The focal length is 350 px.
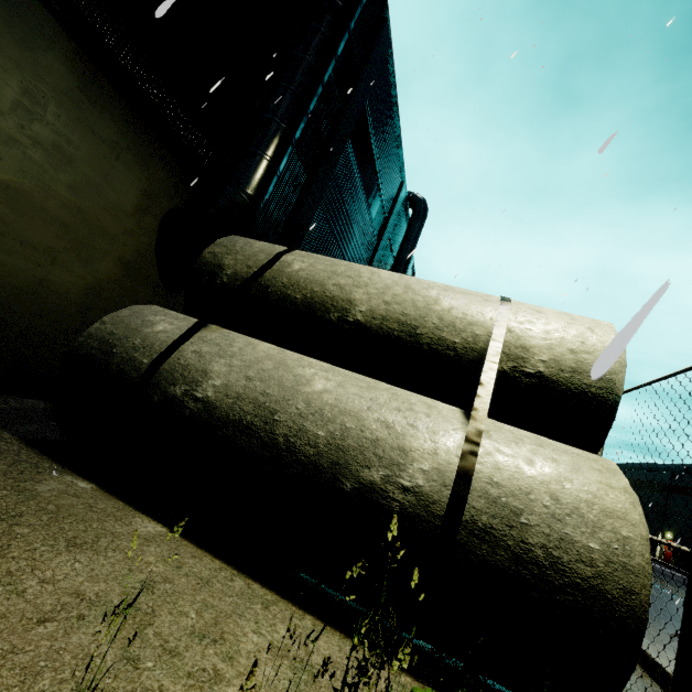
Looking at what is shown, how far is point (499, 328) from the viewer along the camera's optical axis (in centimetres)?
390

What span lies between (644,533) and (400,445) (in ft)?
5.84

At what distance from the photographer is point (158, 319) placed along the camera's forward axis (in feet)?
14.0

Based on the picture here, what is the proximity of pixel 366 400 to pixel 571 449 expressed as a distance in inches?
73.0

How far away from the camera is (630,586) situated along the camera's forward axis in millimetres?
2261

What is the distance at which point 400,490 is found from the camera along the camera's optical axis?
108 inches

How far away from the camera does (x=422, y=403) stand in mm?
3393

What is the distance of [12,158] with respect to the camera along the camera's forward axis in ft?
15.2

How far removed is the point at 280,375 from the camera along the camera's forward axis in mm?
3519

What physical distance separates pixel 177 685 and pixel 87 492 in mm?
2189

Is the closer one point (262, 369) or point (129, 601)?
point (129, 601)

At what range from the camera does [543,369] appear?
3.70 m

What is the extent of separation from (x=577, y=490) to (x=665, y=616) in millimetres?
7988

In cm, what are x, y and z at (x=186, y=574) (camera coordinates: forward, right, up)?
(253, -114, -163)

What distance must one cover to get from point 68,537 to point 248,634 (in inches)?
55.3

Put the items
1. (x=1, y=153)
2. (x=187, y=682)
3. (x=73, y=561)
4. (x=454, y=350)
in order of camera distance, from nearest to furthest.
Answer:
1. (x=187, y=682)
2. (x=73, y=561)
3. (x=454, y=350)
4. (x=1, y=153)

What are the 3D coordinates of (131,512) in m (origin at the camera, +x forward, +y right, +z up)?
(3.11, -1.89, -1.47)

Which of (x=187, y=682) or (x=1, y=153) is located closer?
(x=187, y=682)

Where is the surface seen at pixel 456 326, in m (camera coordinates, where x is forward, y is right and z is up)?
(4.06, 1.28, 0.23)

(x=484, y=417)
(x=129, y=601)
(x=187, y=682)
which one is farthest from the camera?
(x=484, y=417)

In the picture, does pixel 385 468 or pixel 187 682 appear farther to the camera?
pixel 385 468

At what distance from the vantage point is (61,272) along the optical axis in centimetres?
556

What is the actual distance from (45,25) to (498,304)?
6.81m
